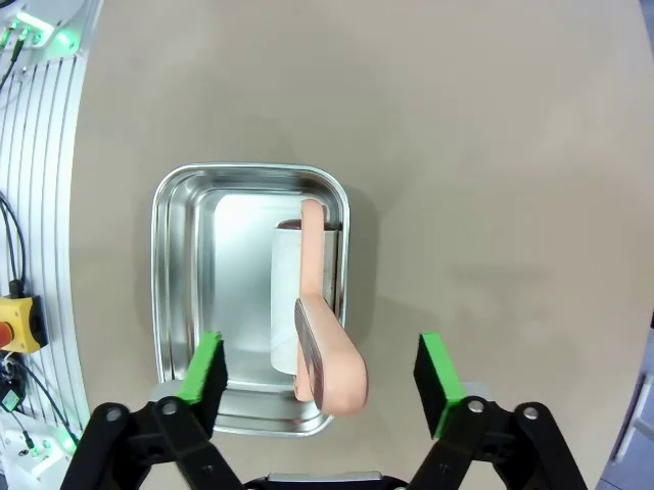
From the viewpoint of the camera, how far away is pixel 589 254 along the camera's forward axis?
0.911 ft

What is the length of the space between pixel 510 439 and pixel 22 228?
62.1cm

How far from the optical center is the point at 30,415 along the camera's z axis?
451 mm

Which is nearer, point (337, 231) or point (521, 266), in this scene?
point (337, 231)

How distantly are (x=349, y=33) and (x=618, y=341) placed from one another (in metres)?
0.39

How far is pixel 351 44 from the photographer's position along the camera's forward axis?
261 millimetres

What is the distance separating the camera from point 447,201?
0.898 ft

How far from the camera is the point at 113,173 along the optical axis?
0.27m

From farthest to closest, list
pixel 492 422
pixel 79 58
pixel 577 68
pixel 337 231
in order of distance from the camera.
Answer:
pixel 79 58 > pixel 577 68 > pixel 337 231 > pixel 492 422

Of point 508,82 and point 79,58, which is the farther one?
point 79,58

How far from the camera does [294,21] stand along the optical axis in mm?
259

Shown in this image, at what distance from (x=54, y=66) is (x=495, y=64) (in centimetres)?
58.1

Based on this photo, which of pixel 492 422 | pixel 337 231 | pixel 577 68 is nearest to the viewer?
pixel 492 422

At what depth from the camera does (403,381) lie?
0.946 feet

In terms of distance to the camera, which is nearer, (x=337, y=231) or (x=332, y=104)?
(x=337, y=231)

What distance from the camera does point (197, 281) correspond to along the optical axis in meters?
0.28

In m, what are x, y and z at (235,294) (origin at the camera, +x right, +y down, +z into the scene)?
(-0.072, 0.034, 0.281)

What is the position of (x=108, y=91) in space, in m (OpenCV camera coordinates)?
(-0.194, -0.141, 0.264)

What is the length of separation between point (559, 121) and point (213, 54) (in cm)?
30.1

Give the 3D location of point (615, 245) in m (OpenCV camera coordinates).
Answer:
(0.274, -0.005, 0.277)

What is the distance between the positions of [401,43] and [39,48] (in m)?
0.54

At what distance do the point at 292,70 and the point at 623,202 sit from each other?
326 mm

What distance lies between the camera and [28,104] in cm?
40.1
